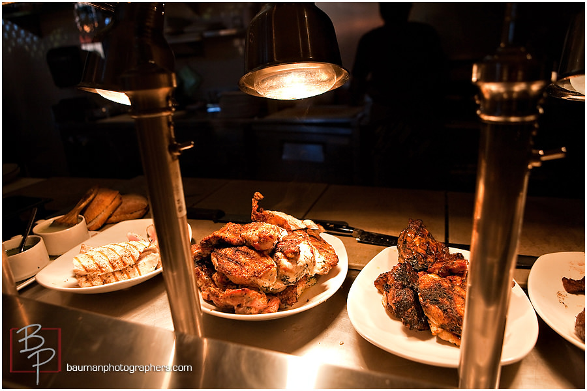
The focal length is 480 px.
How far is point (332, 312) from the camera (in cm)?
79.0
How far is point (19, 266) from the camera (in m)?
0.927
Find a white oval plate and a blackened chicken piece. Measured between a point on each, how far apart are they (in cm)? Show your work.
White oval plate: pixel (423, 340), depth ~ 69.0 cm
Blackened chicken piece: pixel (443, 305), depth ~ 67.9 cm
Gap across the image ~ 5.8 cm
Depth gap = 69.0 - 67.9 = 1.1 cm
Distance = sqrt(gap across the image**2 + depth gap**2) = sqrt(5.8**2 + 1.1**2) = 5.9 cm
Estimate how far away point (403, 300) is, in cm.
72.2
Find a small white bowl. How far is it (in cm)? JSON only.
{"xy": [61, 235], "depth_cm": 103.4}
